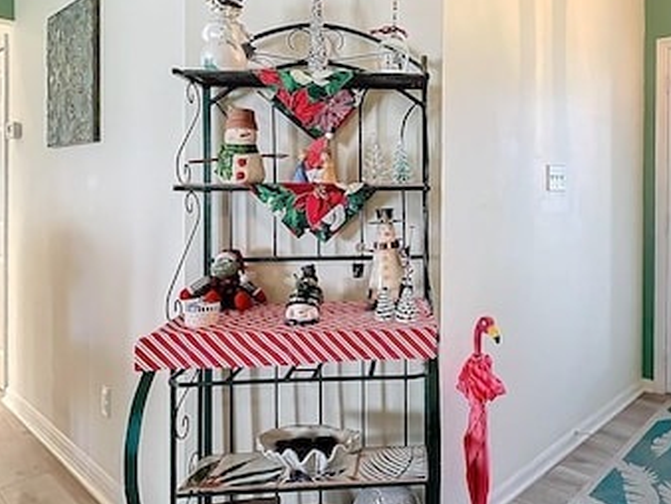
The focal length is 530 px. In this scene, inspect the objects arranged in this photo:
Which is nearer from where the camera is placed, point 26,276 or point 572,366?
point 572,366

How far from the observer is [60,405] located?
2970 mm

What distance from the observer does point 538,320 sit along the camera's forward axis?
7.35ft

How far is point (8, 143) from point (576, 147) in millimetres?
3164

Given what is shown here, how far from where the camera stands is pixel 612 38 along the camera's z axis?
256 centimetres

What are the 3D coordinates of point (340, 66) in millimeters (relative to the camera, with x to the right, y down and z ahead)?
(24, -558, 1581)

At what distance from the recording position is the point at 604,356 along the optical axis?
8.93ft

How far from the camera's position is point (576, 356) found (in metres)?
2.50

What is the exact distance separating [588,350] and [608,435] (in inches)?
17.3

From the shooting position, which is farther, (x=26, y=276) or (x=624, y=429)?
(x=26, y=276)

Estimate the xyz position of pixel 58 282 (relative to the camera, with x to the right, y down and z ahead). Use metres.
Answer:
(-1.24, 0.12, 2.90)

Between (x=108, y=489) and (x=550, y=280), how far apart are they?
201cm

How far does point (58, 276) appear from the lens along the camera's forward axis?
9.51ft

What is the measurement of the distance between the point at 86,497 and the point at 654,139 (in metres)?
3.33

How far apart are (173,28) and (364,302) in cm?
110

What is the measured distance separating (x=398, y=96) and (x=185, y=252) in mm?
859

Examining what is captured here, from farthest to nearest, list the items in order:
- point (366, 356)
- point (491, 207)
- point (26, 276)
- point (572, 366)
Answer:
point (26, 276)
point (572, 366)
point (491, 207)
point (366, 356)

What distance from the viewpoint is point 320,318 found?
159 centimetres

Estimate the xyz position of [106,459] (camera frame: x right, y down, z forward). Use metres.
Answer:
(-0.87, 0.81, 2.54)

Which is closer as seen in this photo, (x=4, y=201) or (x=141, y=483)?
(x=141, y=483)

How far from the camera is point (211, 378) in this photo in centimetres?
189

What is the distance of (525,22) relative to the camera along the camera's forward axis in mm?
2015

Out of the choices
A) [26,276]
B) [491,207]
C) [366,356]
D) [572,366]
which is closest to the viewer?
[366,356]
